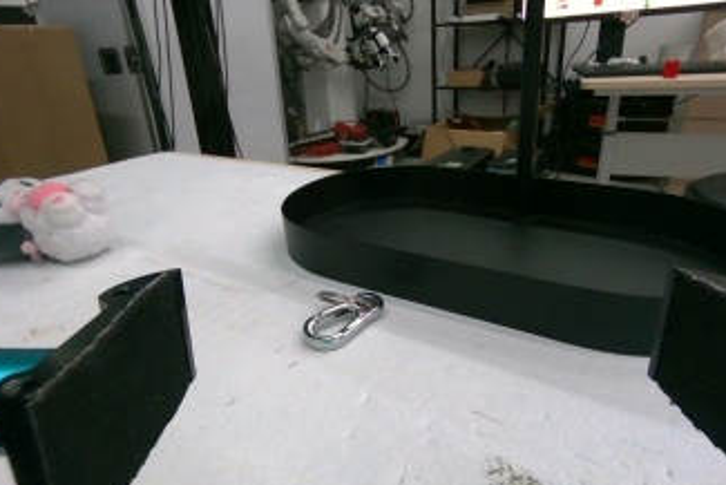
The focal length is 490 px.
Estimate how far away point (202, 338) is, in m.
0.25
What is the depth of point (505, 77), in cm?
281.0
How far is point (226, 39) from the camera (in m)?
2.28
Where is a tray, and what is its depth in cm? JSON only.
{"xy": [519, 278], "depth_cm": 22.2}
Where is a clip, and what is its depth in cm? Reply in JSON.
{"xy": [342, 316], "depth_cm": 25.4}
